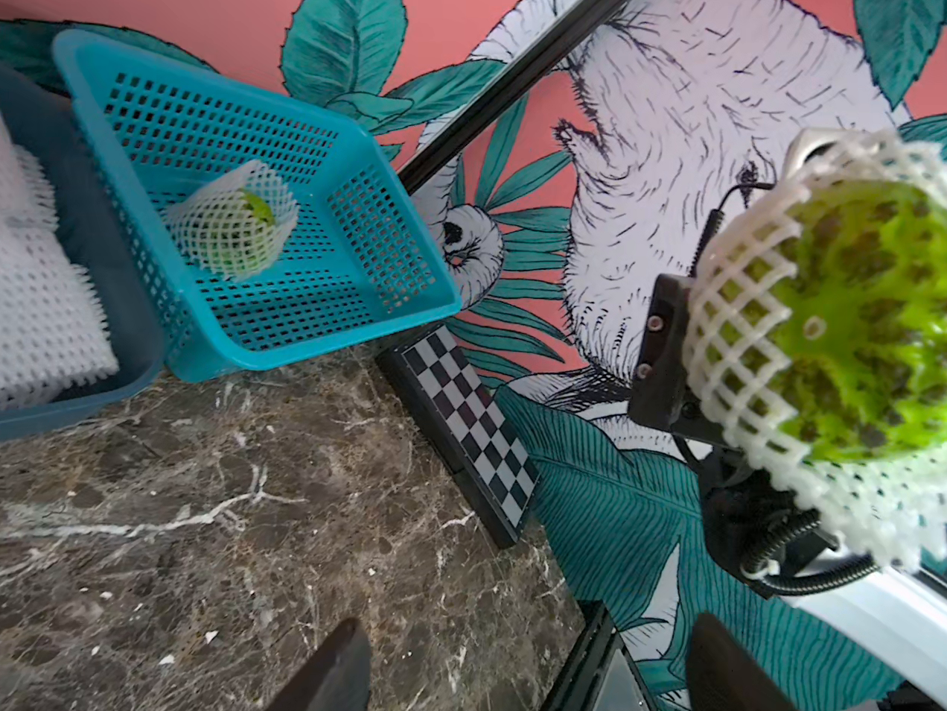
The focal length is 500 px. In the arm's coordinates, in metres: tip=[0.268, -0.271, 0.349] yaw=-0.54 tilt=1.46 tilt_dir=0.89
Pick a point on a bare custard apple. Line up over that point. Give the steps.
Bare custard apple: pixel (877, 337)
Spot straight below the gripper: below the picture
Error right in the picture ≈ 0.036 m
Error up in the picture ≈ 0.057 m
Picture right, in the arm's axes = (cos(yaw), sin(yaw)) = (cos(-0.54), sin(-0.54)) = (0.858, -0.514)
Picture up, in the arm's axes = (-sin(yaw), cos(yaw)) = (0.514, 0.858)
Move = error right × picture right + error up × picture up = 0.036 × (0.858, -0.514) + 0.057 × (0.514, 0.858) = (0.060, 0.030) m
New position = tip + move = (0.268, -0.271) + (0.060, 0.030) = (0.328, -0.241) m
Length of the move = √(0.060² + 0.030²) = 0.067 m
Lined up to begin with (within 0.02 m)? 0.067 ≥ 0.02, so no
